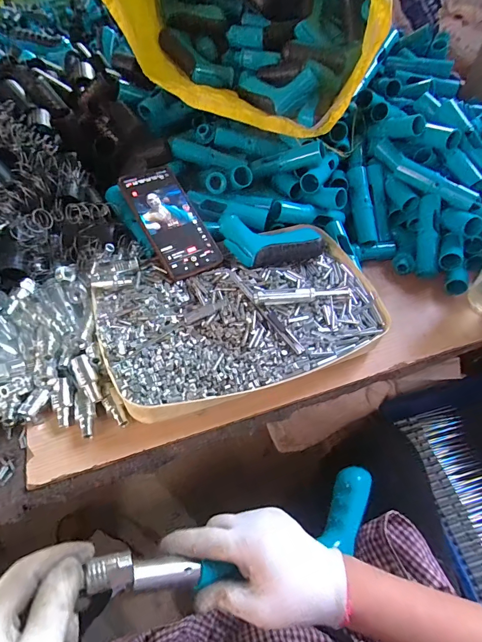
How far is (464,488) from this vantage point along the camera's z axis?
641 mm

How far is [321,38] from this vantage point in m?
0.66

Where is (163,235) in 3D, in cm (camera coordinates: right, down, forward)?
(-10.2, -11.2, 48.8)

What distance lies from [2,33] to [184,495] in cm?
220.1

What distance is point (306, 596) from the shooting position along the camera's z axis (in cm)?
28.9

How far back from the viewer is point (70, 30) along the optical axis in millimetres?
2095

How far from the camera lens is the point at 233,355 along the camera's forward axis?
1.339 feet

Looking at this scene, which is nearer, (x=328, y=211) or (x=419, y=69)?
(x=328, y=211)

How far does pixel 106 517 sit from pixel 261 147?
0.84 meters

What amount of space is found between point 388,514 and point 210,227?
1.446ft

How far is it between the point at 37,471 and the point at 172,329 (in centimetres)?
19.1

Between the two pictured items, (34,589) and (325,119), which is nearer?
(34,589)

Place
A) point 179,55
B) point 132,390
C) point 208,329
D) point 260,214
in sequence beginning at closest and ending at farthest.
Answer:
point 132,390
point 208,329
point 260,214
point 179,55

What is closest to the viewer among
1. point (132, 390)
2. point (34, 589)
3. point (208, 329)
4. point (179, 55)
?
point (34, 589)

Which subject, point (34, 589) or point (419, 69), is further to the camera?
point (419, 69)

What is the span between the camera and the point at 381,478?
55.4 cm

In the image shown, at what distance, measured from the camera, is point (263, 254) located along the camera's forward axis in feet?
1.59

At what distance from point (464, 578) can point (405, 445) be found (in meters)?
0.18

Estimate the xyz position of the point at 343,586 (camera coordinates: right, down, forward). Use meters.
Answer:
(0.083, 0.215, 0.299)

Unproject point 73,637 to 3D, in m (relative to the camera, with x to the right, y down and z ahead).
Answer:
(-0.117, 0.221, 0.258)

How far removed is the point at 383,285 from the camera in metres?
0.55

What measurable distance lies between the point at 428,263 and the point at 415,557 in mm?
385

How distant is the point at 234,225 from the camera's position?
1.653 ft
